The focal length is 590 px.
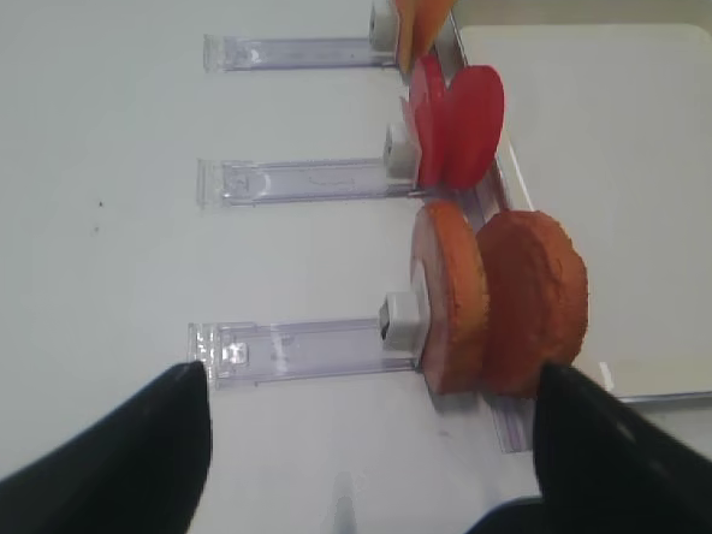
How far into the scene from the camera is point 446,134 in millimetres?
353

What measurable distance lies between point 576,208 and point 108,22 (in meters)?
0.402

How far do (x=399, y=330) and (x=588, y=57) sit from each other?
32.6 centimetres

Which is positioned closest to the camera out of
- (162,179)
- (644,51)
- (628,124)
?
(162,179)

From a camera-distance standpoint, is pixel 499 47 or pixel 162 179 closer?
pixel 162 179

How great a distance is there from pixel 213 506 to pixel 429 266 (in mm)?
158

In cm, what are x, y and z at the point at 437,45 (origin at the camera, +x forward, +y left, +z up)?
(48.2, -6.7, 18.3)

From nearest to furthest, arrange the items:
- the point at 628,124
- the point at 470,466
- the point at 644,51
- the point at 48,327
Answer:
the point at 470,466 < the point at 48,327 < the point at 628,124 < the point at 644,51

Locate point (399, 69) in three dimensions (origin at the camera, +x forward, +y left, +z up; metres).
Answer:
(0.475, -0.036, 0.161)

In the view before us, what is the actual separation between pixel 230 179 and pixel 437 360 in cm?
20.5

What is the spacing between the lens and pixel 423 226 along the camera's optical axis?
0.294 metres

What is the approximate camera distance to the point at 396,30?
46.4 cm

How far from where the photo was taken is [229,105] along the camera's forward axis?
17.53 inches

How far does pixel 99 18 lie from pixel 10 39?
0.070 m

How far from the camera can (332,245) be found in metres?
0.380

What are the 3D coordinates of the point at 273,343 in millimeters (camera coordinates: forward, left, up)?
(341, 47, -44)

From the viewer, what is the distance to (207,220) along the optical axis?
0.387 meters

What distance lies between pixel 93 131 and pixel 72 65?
7.7 centimetres

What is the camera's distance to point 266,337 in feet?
1.124

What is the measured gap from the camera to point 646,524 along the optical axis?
7.6 cm

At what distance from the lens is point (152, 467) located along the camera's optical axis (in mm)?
94

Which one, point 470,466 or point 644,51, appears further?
point 644,51
